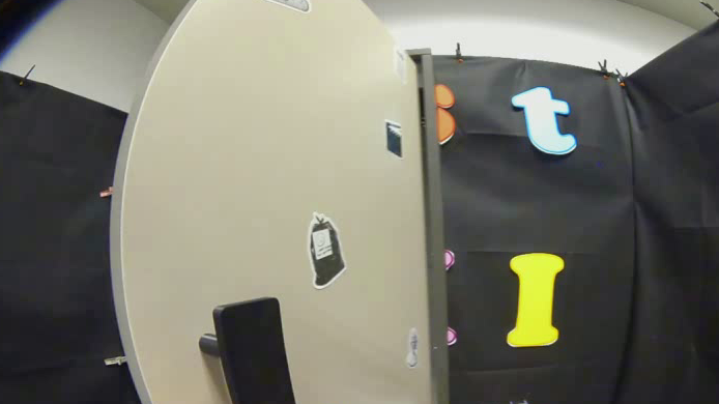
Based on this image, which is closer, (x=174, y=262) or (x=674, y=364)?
(x=174, y=262)

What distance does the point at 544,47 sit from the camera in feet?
3.314

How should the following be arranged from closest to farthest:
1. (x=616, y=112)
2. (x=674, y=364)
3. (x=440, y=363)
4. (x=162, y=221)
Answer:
(x=162, y=221) < (x=440, y=363) < (x=674, y=364) < (x=616, y=112)

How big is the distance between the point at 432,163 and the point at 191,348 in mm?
372

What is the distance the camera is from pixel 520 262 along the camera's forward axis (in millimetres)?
833

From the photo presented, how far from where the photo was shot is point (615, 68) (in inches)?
36.32

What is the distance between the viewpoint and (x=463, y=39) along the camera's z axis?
1.068 meters

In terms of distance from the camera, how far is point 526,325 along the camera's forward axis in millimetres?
789

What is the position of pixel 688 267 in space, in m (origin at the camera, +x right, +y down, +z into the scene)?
(0.875, 0.143, 0.580)

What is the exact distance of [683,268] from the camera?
1.963 ft

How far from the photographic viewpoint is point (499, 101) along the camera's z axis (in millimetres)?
958

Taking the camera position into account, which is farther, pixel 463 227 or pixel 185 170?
pixel 463 227

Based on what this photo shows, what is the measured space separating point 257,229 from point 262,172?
0.040 metres

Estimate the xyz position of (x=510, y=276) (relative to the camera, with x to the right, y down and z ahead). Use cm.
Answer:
(40.5, 22.0, 83.0)

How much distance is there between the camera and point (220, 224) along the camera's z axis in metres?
0.172

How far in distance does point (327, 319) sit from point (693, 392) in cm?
101.2

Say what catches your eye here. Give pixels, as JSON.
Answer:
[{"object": "black handle", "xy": [254, 368]}]

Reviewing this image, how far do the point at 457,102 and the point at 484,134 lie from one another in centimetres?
14.7
